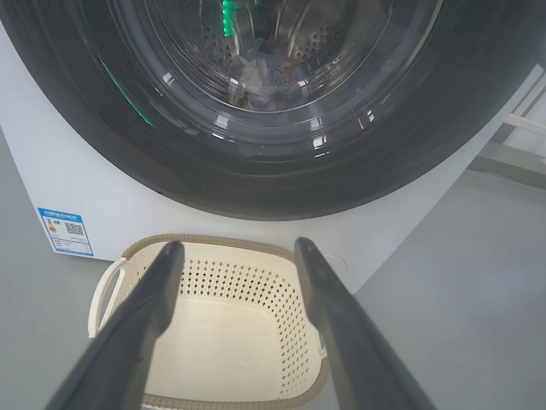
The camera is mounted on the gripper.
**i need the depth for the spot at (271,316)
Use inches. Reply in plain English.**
The spot at (271,316) appears at a camera distance of 19.5 in.

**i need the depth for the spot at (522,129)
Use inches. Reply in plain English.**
The spot at (522,129) appears at a camera distance of 47.8 in.

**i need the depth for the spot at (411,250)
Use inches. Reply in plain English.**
The spot at (411,250) appears at a camera distance of 29.6 in.

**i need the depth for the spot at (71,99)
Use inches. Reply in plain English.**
The spot at (71,99) appears at a camera distance of 9.7 in.

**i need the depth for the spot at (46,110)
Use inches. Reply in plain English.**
The spot at (46,110) appears at a camera distance of 11.0 in.

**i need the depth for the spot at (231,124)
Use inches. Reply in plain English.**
The spot at (231,124) appears at a camera distance of 12.5 in.

